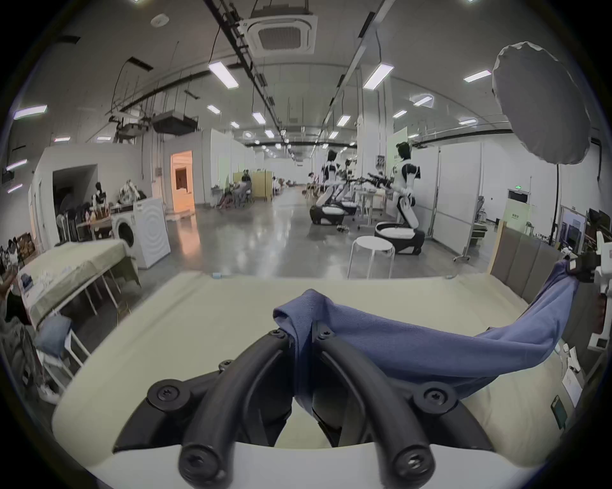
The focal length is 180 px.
<question>From where the camera is, is point [174, 311] the more distant one compared to point [397, 289]? Write 1 for yes and 0 for no.</question>
<answer>0</answer>
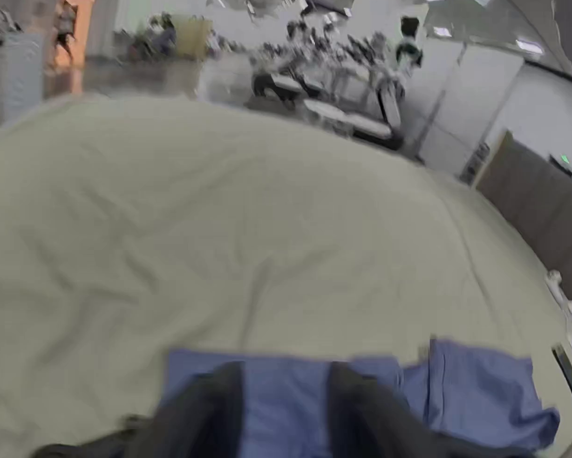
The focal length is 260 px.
<question>From where the camera is, is point [455, 215] the more distant one compared to point [316, 43]? Write 1 for yes and 0 for no.</question>
<answer>0</answer>
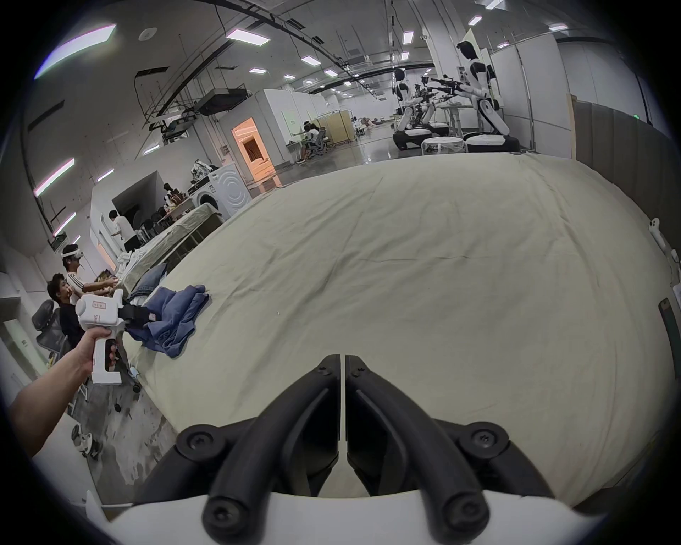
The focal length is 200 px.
<question>From where the camera is, is point [330, 235] the more distant one compared to point [462, 321]? Write 1 for yes and 0 for no.</question>
<answer>1</answer>
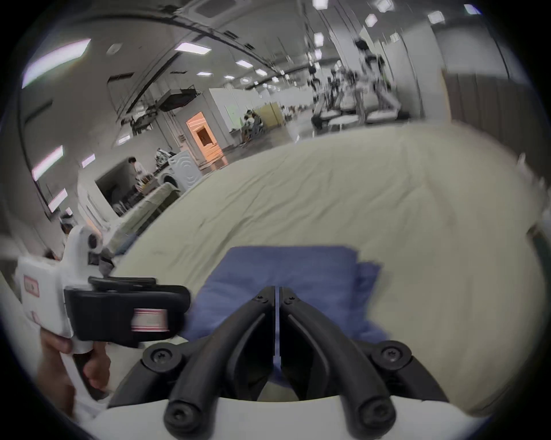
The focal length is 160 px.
<question>From where the camera is, is point [168, 166] the more distant one compared to point [233, 217]? Write 1 for yes and 0 for no.</question>
<answer>1</answer>
